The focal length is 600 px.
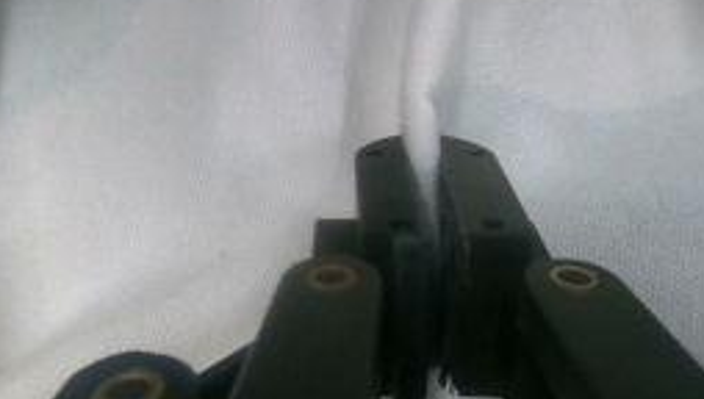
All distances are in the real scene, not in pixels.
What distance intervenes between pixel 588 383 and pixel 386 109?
74 mm

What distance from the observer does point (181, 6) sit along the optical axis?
0.137 metres

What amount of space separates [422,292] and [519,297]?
1.4cm

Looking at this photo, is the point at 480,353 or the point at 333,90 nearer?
the point at 480,353

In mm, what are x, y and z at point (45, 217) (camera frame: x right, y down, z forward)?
(-66, 4, 132)

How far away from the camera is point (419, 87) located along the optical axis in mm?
111

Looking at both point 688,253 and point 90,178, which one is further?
point 90,178

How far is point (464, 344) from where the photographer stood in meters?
0.085

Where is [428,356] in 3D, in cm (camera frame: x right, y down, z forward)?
(1.1, 2.3, 8.8)

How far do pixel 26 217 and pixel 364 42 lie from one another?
81 mm

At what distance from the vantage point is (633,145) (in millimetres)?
117

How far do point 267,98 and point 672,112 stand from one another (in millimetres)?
83

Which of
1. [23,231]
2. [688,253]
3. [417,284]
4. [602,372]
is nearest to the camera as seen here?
[602,372]

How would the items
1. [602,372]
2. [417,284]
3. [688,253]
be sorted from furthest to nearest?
1. [688,253]
2. [417,284]
3. [602,372]

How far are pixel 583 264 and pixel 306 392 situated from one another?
0.136ft

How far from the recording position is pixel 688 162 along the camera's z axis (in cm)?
11.4

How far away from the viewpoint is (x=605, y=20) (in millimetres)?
121

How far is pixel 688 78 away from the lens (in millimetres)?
120

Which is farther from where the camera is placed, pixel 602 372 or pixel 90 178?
pixel 90 178

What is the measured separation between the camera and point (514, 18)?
0.120m

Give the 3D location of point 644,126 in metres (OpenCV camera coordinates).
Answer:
(0.058, -0.014, 0.118)

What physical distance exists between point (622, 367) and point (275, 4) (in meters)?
0.104

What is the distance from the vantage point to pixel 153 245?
0.130 meters
